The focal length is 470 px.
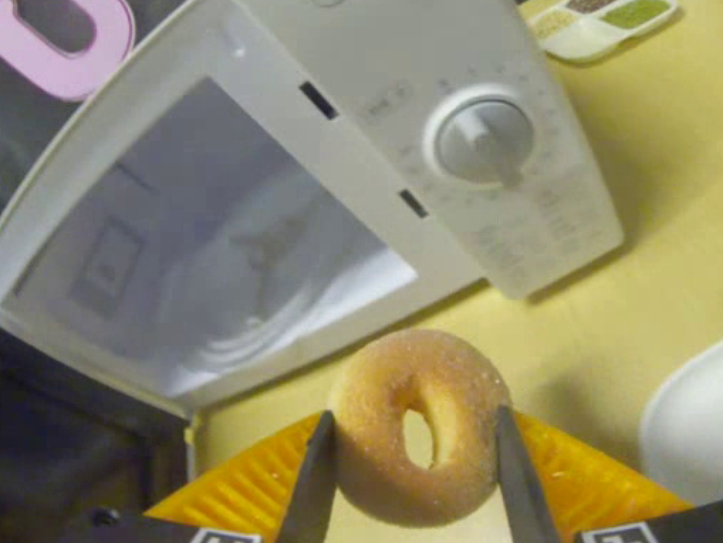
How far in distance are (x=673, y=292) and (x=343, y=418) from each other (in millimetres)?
197

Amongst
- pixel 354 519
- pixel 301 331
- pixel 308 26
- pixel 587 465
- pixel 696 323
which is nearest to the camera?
pixel 587 465

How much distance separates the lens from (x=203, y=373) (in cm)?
37.0

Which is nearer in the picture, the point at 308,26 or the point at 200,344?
the point at 308,26

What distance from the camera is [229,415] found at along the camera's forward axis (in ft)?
1.273

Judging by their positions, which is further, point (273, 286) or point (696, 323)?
point (273, 286)

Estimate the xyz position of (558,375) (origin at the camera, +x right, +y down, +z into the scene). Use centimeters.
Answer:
(10.9, 6.9, 23.3)

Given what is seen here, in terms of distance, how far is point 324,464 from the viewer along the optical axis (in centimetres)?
11.9

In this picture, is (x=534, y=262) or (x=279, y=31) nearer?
(x=279, y=31)

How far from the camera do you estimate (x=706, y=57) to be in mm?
268

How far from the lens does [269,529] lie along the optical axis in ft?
0.266

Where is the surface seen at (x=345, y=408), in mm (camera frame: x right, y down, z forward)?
(-6, 49, 138)

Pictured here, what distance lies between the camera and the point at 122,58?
1.835 ft

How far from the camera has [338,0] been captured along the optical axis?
0.432 ft

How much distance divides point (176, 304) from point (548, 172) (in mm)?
319

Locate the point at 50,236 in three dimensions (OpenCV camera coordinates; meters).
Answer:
(-0.207, -0.020, 0.249)

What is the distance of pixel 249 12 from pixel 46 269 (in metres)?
0.268

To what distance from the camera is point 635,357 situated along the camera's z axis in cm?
20.8

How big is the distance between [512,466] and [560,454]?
0.014 m

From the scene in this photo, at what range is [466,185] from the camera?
19.3cm

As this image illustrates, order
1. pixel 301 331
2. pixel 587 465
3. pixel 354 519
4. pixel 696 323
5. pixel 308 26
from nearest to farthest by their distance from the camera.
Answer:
pixel 587 465, pixel 308 26, pixel 696 323, pixel 354 519, pixel 301 331

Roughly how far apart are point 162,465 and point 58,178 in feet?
0.947

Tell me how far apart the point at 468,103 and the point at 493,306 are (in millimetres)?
169
